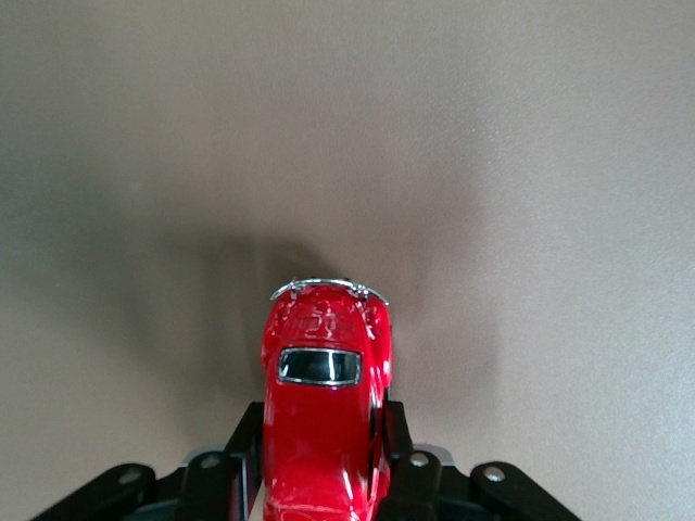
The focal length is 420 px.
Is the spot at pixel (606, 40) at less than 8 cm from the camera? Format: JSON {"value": false}
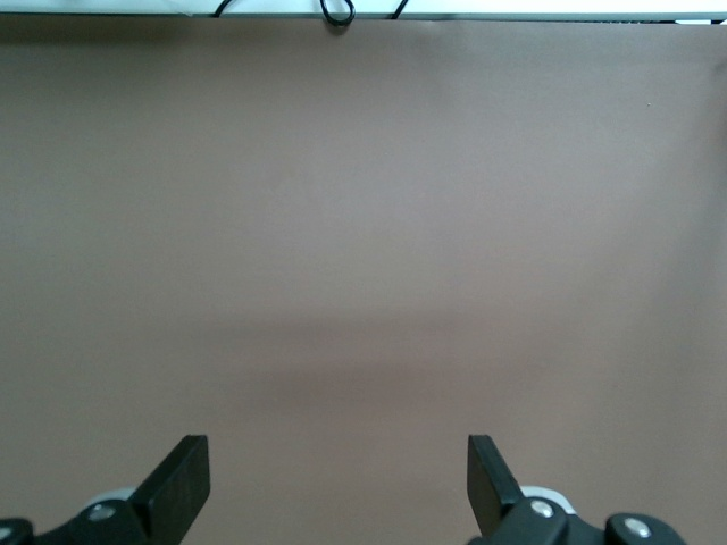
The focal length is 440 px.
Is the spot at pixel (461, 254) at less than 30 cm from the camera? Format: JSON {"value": false}
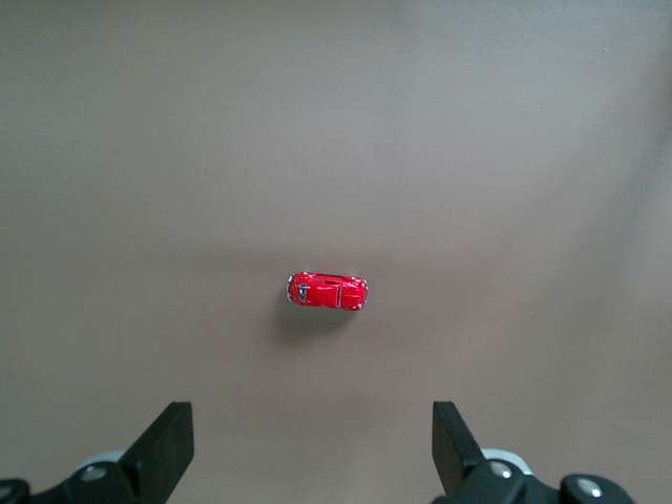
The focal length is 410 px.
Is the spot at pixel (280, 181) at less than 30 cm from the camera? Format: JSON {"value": false}
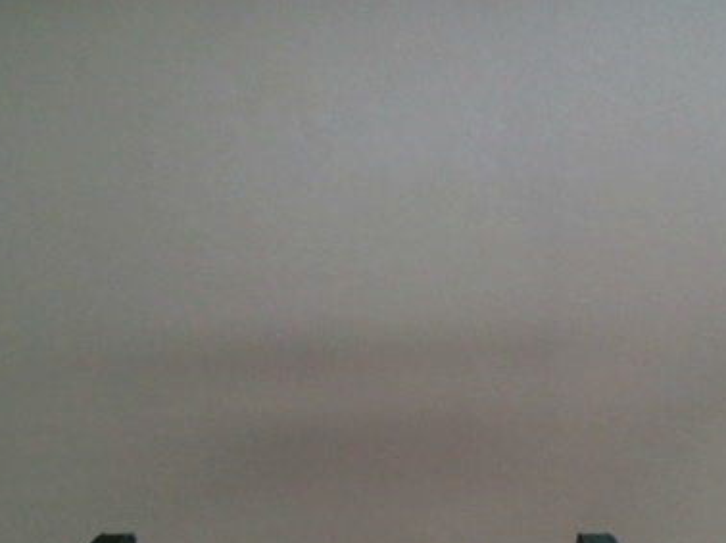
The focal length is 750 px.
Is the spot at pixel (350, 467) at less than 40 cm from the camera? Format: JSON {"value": false}
